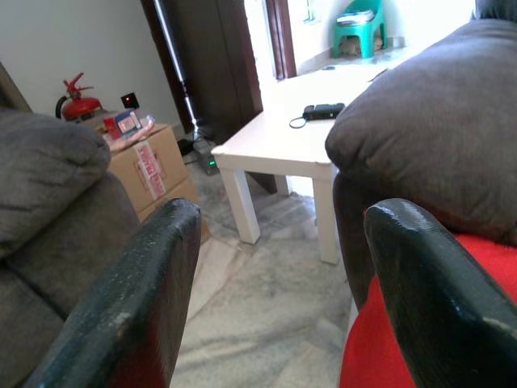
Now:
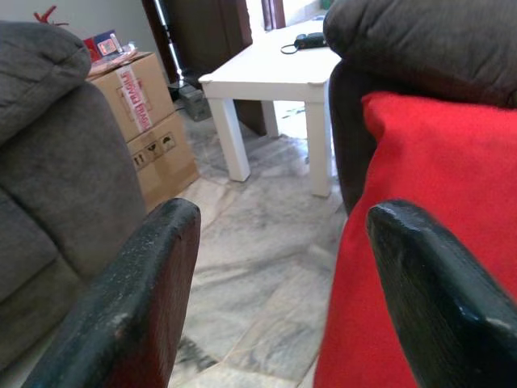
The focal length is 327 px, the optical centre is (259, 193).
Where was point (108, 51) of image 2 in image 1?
[127, 128]
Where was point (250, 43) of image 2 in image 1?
[261, 110]
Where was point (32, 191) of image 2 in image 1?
[50, 280]
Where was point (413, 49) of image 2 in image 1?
[409, 184]
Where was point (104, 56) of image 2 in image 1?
[123, 133]
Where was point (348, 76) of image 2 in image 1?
[350, 187]
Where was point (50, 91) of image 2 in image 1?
[72, 190]
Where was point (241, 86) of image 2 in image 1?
[252, 160]
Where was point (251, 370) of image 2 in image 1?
out of view
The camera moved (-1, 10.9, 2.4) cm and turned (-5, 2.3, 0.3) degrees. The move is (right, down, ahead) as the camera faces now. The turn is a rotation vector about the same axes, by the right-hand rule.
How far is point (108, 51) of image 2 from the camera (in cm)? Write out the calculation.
In image 1: (127, 128)
Lens distortion: small
With the camera's turn undone = (127, 128) rotated by (5, -2.3, -0.3) degrees = (108, 97)
Shift in y = 97 − 51 = 46 px
Pixels from centre = 97 − 193 = -96 px
Depth = (focal length × move down − pixels from centre × move ahead) ÷ shift = (327 × 10.9 − (-96) × 2.4) ÷ 46 = (3564.3 − (-230.4)) ÷ 46 = 3794.7 ÷ 46 = 82.5 cm
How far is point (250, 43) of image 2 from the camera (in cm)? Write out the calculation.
In image 1: (261, 110)
Lens distortion: small
With the camera's turn undone = (261, 110) rotated by (5, -2.3, -0.3) degrees = (247, 79)
Shift in y = 79 − 43 = 36 px
Pixels from centre = 79 − 193 = -114 px
Depth = (focal length × move down − pixels from centre × move ahead) ÷ shift = (327 × 10.9 − (-114) × 2.4) ÷ 36 = (3564.3 − (-273.6)) ÷ 36 = 3837.9 ÷ 36 = 106.6 cm
